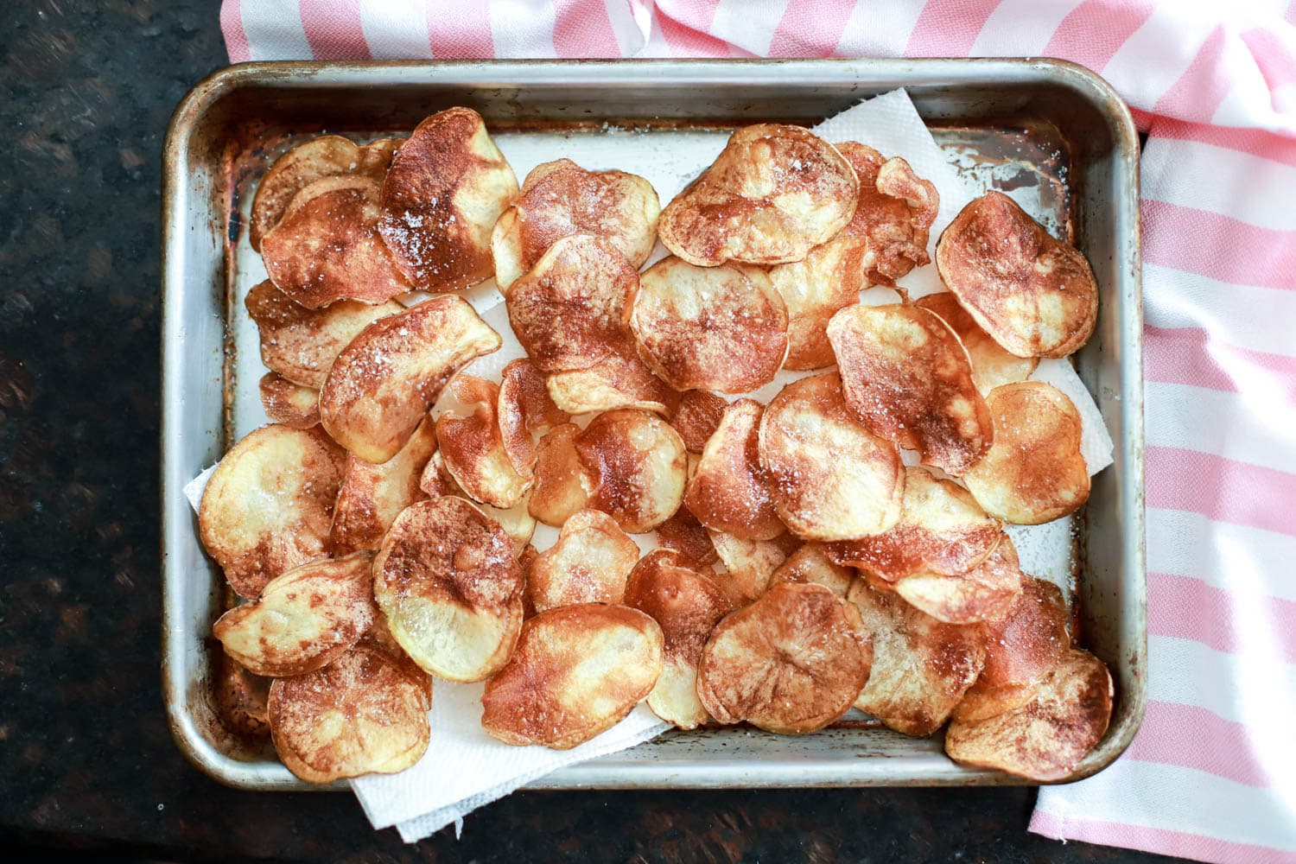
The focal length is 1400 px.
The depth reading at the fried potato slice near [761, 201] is 46.6 cm.
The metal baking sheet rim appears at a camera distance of 47.7 cm.
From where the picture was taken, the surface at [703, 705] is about 46.6 cm away.
